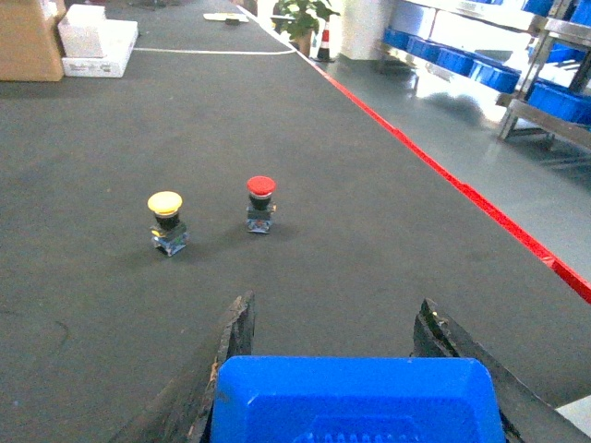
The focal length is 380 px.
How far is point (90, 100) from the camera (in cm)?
88.7
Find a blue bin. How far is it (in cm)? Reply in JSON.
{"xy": [271, 399], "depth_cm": 5.8}
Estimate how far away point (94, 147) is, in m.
0.708
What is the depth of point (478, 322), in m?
0.461
